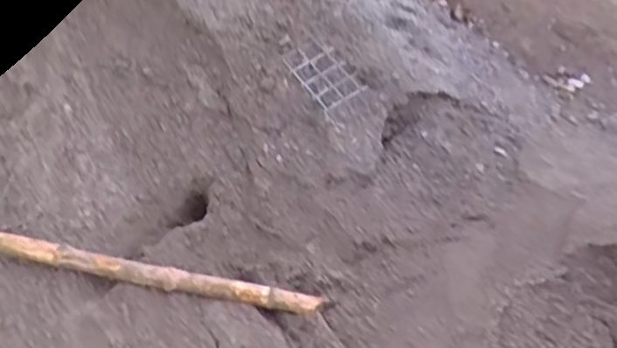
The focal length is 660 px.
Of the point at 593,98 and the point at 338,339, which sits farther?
the point at 593,98

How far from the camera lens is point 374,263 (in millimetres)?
1692

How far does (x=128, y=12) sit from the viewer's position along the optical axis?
1.811 meters

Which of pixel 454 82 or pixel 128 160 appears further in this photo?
pixel 454 82

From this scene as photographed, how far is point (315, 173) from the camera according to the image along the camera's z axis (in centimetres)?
170.2

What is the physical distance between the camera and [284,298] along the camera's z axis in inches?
63.40

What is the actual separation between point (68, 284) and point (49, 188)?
0.882 ft

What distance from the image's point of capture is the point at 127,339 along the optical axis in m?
1.533

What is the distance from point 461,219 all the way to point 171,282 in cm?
78.1

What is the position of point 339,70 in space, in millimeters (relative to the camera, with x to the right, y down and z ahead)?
(85, -284, 1813)

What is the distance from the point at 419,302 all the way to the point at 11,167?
1101mm

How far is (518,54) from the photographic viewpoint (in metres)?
2.372

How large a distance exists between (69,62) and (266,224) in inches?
27.31

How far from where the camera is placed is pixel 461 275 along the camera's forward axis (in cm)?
164.7

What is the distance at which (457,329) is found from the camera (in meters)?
1.563

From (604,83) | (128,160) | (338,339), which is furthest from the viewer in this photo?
(604,83)

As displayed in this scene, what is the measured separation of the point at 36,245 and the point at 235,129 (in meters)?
0.563

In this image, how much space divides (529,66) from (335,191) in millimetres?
1038

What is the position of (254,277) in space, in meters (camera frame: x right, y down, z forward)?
(-0.137, 0.263, 1.679)

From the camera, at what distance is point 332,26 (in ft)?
6.121

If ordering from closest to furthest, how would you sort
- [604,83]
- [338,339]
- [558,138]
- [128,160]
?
[338,339], [128,160], [558,138], [604,83]

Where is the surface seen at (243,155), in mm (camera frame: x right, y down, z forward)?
(-170, -49, 1728)
